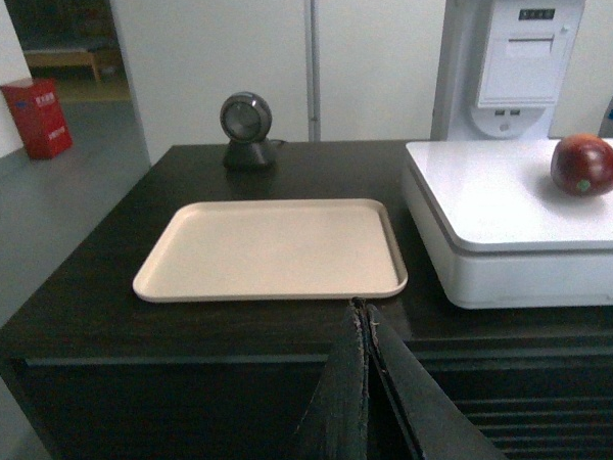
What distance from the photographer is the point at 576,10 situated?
54.1 centimetres

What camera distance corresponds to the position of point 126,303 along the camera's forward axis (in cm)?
45.0

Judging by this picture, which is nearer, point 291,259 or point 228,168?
point 291,259

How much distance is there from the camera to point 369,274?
464 millimetres

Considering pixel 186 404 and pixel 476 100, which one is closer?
pixel 186 404

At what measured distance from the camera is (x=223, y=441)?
0.438m

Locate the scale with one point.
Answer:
(498, 215)

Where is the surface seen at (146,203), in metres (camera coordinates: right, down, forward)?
(-0.252, -0.041, 0.660)

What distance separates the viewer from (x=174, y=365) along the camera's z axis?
402 millimetres

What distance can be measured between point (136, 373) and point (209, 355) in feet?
0.259

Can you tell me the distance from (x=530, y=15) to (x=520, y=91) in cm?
9.9

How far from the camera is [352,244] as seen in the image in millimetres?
522

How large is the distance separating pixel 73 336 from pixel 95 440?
0.432 ft

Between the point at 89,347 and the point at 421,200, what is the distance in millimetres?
388

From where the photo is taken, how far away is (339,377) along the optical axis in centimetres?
7.2

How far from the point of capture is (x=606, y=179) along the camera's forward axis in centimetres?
38.8

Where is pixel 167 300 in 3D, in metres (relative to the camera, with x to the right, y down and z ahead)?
(-0.147, 0.074, 0.441)

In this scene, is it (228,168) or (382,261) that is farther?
(228,168)

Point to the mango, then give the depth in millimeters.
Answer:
[584, 166], 390 millimeters
